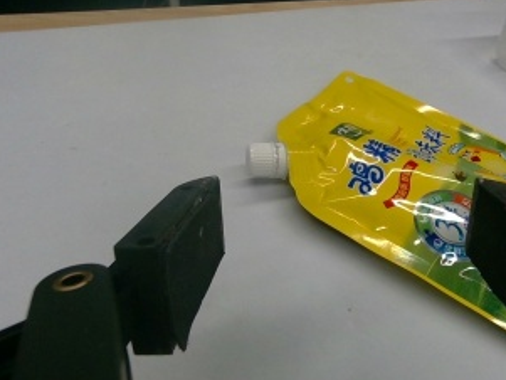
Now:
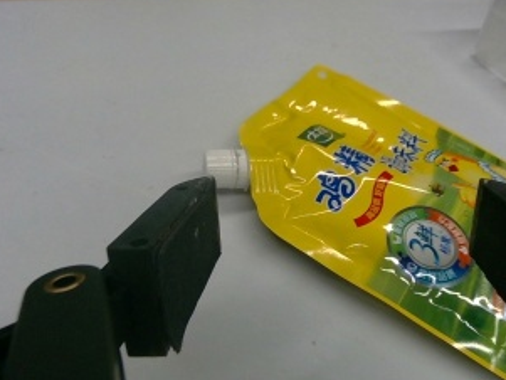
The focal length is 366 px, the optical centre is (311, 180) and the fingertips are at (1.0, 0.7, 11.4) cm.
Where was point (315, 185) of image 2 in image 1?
[347, 173]
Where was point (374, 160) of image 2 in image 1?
[400, 151]
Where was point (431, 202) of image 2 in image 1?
[454, 187]
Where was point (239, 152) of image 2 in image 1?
[278, 145]
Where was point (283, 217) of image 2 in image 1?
[319, 201]
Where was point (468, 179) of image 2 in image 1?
[489, 167]
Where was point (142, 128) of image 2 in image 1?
[191, 128]
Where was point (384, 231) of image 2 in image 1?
[411, 211]
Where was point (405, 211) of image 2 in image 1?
[431, 194]
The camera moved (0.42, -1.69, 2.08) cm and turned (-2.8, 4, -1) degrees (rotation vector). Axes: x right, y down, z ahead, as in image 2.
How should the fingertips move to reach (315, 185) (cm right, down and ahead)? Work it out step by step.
Match in image 1: (347, 173)
Lens distortion: small
Without the rotation = (347, 173) rotated by (2.8, -4, 1) degrees = (322, 156)
Disparity in y = 156 - 185 = -29 px
Pixels from centre = 156 - 180 = -24 px
Depth = (focal length · move down - pixels from centre · move ahead) / disparity = (366 · (-1.69) - (-24) · 2.08) / (-29) = (-618.54 - (-49.92)) / (-29) = -568.62 / (-29) = 19.6 cm
Right of the camera = (x - centre x) · depth / focal length = (315 - 311) · 19.6 / 366 = 0.2 cm
Down from the camera = (y - centre y) · depth / focal length = (185 - 180) · 19.6 / 366 = 0.3 cm
From the fingertips = (right, down, depth) - fingertips = (0.2, 0.3, 19.6) - (1.0, 0.7, 11.4) = (-0.8, -0.4, 8.2) cm
Would the fingertips close on that exact spot? no
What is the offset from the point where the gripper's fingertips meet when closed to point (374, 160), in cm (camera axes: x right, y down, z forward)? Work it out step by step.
Match in image 1: (400, 151)
Lens distortion: small
Without the rotation = (400, 151) rotated by (2.8, -4, 1) degrees = (374, 135)
Disparity in y = 135 - 160 = -25 px
Pixels from centre = 135 - 180 = -45 px
Depth = (focal length · move down - pixels from centre · move ahead) / disparity = (366 · (-1.69) - (-45) · 2.08) / (-25) = (-618.54 - (-93.6)) / (-25) = -524.94 / (-25) = 21.0 cm
Right of the camera = (x - centre x) · depth / focal length = (374 - 311) · 21.0 / 366 = 3.6 cm
Down from the camera = (y - centre y) · depth / focal length = (160 - 180) · 21.0 / 366 = -1.1 cm
From the fingertips = (right, down, depth) - fingertips = (3.6, -1.1, 21.0) - (1.0, 0.7, 11.4) = (2.6, -1.8, 9.6) cm
Would the fingertips close on that exact spot? no
